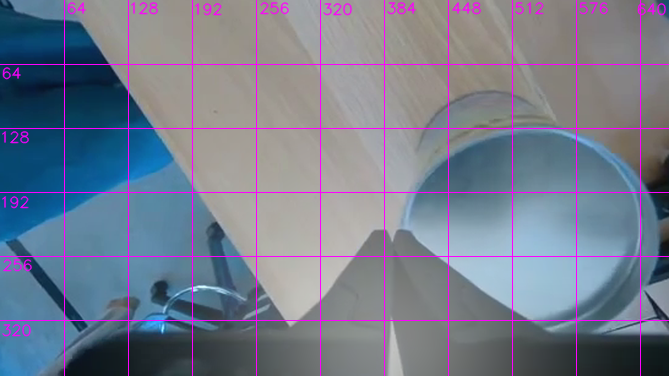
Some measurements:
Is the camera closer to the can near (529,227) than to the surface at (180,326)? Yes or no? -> yes
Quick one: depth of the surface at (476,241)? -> Seen from the camera, the surface at (476,241) lies at a depth of 13.1 centimetres.
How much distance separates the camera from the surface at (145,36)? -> The depth of the surface at (145,36) is 22.3 centimetres.
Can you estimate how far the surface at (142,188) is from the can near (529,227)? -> In the real scene, the can near (529,227) and the surface at (142,188) are separated by 159.7 centimetres, point to point.
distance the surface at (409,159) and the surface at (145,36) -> The segment joining the surface at (409,159) and the surface at (145,36) has a length of 16.0 centimetres.
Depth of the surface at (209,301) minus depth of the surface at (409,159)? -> The additional distance from the camera to the surface at (209,301), beyond the surface at (409,159), is 135.5 centimetres.
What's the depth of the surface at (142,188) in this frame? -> The distance between the lens and the surface at (142,188) is 152.6 centimetres.
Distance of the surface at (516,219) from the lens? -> The estimated depth of the surface at (516,219) from the camera is 12.7 centimetres.
